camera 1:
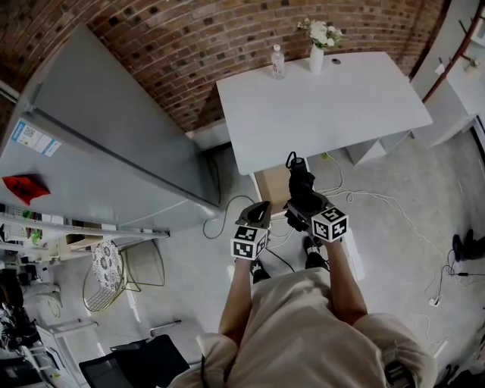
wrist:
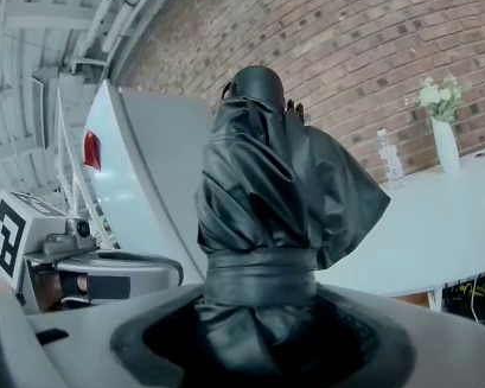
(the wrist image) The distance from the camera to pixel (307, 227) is 2.9 inches.
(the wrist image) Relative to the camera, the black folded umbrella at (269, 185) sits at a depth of 2.9 inches.
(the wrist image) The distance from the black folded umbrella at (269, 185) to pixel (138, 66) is 71.8 inches.
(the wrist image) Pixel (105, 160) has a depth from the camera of 23.3 inches.
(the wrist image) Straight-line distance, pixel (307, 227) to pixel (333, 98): 31.5 inches.
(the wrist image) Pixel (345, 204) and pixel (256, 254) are 2.1 inches apart.
